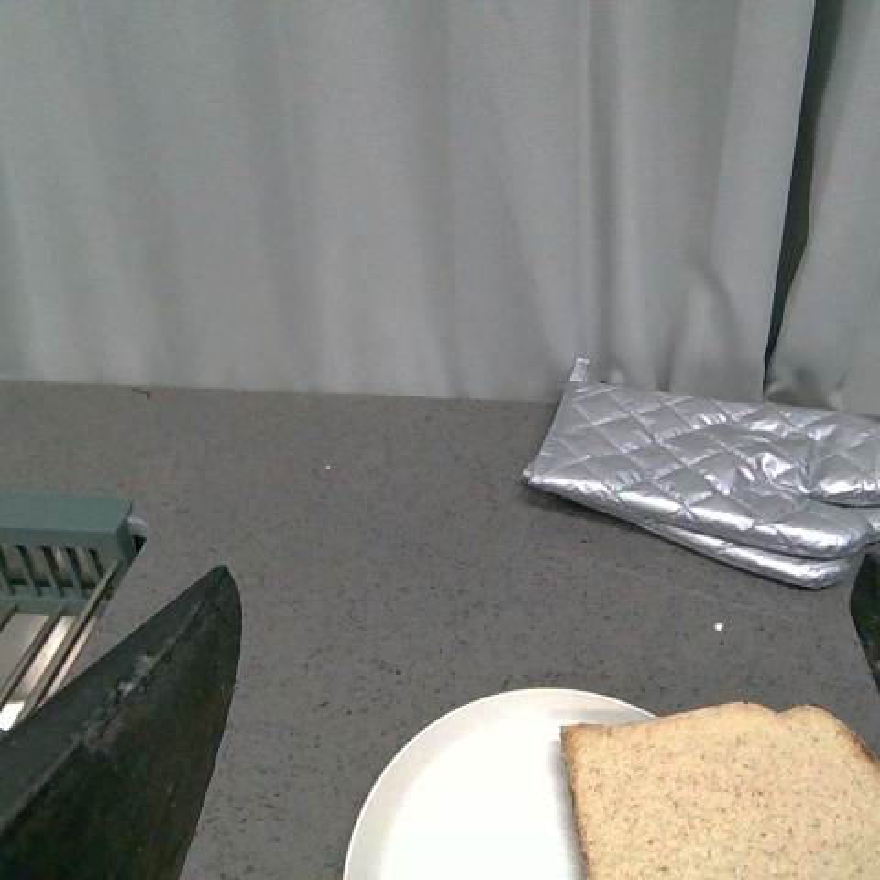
Tell me the sideways distance I'd have to cover to line up with the bread near (736, 789).
a) 5 inches to the left
b) 5 inches to the right
b
Distance from the jaw tips to the bread near (736, 789) along the approach axis?
a) 8 inches
b) 5 inches
c) 13 inches
b
Tell me the up/down offset of the bread near (736, 789) relative to the end effector's line of sight in the wrist image.
a) 9 inches down
b) 9 inches up
a
